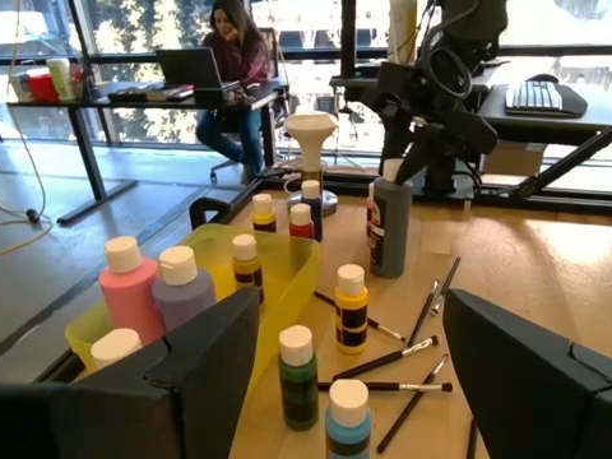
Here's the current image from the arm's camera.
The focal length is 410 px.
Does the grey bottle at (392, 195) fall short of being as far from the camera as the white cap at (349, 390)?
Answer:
no
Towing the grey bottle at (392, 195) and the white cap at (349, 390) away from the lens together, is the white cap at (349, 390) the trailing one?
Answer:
yes
